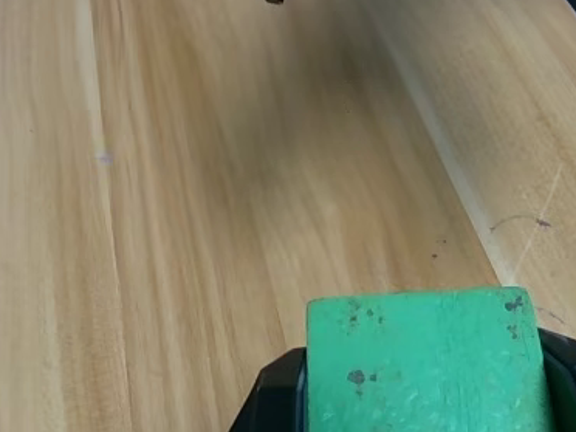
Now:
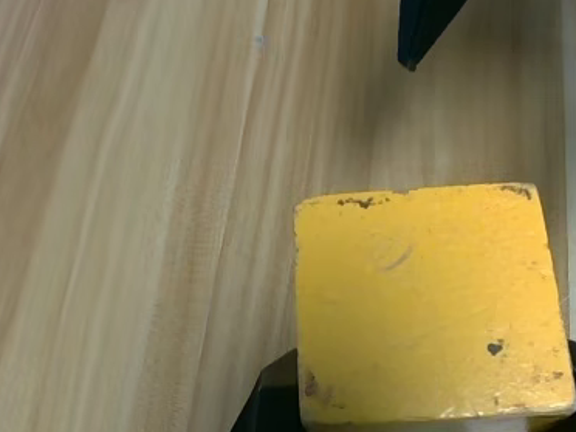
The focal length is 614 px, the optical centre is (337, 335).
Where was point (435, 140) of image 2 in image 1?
[314, 193]
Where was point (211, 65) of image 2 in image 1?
[60, 196]
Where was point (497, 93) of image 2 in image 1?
[357, 133]
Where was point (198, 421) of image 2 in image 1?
out of view
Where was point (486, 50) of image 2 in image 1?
[331, 100]
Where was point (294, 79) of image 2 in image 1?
[152, 183]
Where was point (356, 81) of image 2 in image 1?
[216, 165]
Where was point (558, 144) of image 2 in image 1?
[433, 160]
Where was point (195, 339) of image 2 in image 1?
out of view
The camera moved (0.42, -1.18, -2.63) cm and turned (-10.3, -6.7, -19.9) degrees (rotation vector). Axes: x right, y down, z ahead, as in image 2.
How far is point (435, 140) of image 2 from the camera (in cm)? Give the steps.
In image 1: (314, 193)
Lens distortion: small
Corrected for the turn = (314, 193) rotated by (10.3, 6.7, 19.9) degrees = (459, 84)
Shift in y = 84 - 140 = -56 px
Pixels from centre = 84 - 335 = -251 px
Depth = (focal length * move down - pixels from centre * move ahead) / shift = (614 * (-1.18) - (-251) * (-2.63)) / (-56) = (-724.52 - 660.13) / (-56) = -1384.65 / (-56) = 24.7 cm
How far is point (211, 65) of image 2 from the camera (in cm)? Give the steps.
In image 1: (60, 196)
Lens distortion: small
Corrected for the turn = (60, 196) rotated by (10.3, 6.7, 19.9) degrees = (209, 5)
Shift in y = 5 - 65 = -60 px
Pixels from centre = 5 - 335 = -330 px
Depth = (focal length * move down - pixels from centre * move ahead) / shift = (614 * (-1.18) - (-330) * (-2.63)) / (-60) = (-724.52 - 867.9) / (-60) = -1592.42 / (-60) = 26.5 cm
